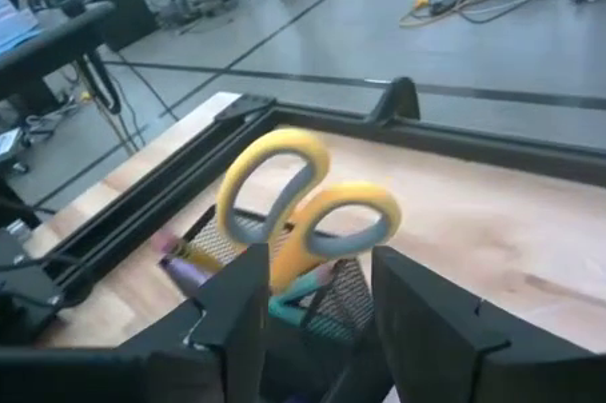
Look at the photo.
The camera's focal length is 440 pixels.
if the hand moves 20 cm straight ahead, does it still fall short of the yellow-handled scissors No.
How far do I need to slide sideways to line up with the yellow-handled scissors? Left 0.4 cm.
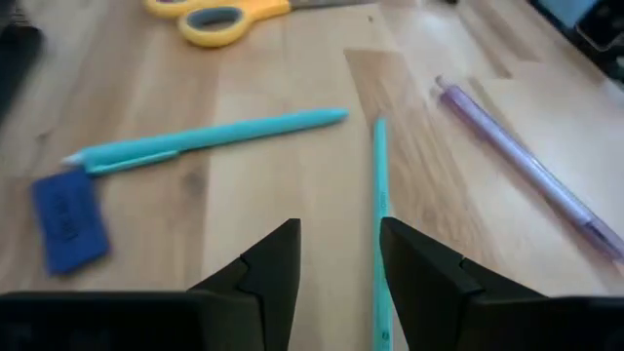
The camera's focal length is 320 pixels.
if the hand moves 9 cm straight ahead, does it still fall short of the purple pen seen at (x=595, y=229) No.
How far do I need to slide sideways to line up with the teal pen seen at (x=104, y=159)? Left 10.4 cm.
